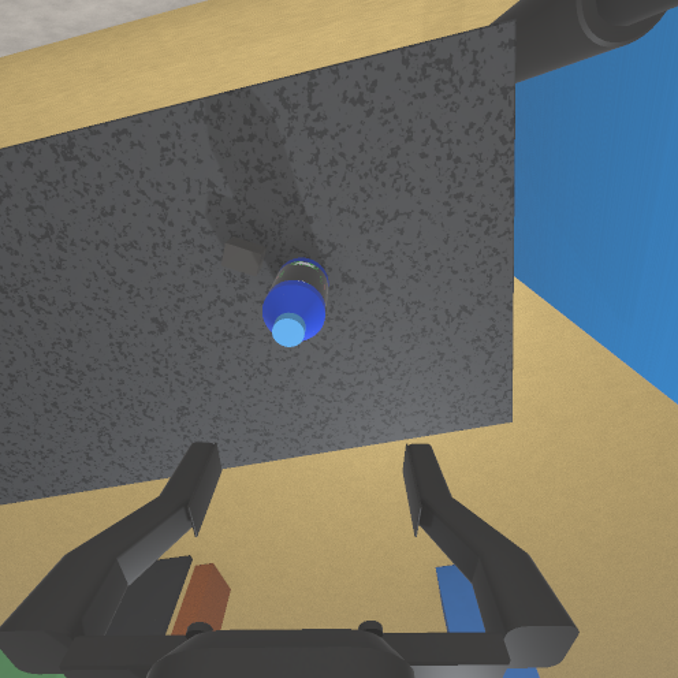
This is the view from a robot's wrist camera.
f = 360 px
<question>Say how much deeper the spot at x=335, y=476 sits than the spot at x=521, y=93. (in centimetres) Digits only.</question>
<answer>85.6</answer>
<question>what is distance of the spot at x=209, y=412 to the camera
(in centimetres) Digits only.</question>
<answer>55.9</answer>
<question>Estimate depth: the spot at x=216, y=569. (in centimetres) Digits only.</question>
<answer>201.5</answer>
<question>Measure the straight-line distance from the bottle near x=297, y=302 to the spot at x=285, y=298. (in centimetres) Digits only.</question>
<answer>1.3</answer>
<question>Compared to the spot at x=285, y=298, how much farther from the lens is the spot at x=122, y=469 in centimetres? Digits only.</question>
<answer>27.1</answer>
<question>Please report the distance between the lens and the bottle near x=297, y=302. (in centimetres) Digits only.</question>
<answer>34.9</answer>
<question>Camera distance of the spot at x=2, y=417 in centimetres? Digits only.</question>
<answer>56.8</answer>
